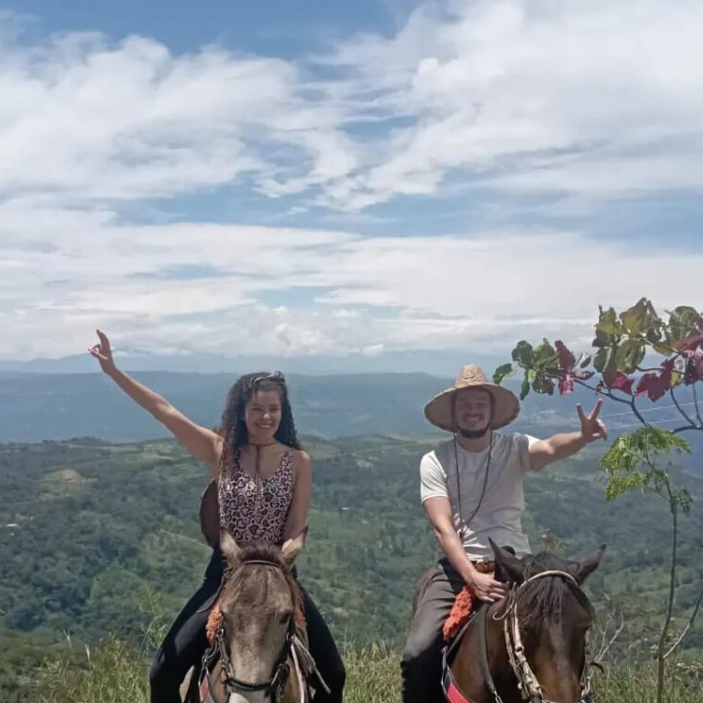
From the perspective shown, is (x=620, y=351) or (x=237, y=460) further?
(x=237, y=460)

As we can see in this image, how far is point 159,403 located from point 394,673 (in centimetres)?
442

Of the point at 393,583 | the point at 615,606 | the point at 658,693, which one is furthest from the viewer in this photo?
the point at 393,583

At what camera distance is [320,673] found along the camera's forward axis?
484cm

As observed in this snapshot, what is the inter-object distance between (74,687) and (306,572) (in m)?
69.4

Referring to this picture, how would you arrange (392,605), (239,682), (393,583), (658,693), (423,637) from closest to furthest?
(239,682) → (423,637) → (658,693) → (392,605) → (393,583)

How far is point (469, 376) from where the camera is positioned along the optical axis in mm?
5378

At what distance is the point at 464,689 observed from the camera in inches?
177

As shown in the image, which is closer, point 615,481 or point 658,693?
point 615,481

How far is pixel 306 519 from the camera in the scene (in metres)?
4.77

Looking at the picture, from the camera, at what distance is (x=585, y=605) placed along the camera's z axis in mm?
3868

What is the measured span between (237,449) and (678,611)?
6663mm

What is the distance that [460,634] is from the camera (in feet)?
15.6

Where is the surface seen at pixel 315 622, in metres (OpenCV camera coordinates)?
(-0.21, 1.63, 4.89)

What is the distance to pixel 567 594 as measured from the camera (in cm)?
382

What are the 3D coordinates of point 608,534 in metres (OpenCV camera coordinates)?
(23.45, 16.68, 74.66)

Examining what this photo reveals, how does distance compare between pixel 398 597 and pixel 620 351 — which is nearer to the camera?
pixel 620 351

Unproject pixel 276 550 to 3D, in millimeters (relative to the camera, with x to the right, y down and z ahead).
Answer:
(-389, 1036, 4221)

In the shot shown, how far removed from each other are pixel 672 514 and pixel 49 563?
7759 cm

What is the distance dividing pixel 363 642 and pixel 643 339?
20.2ft

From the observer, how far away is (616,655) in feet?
25.9

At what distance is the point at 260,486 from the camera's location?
15.8 ft

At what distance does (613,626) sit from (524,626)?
17.5ft
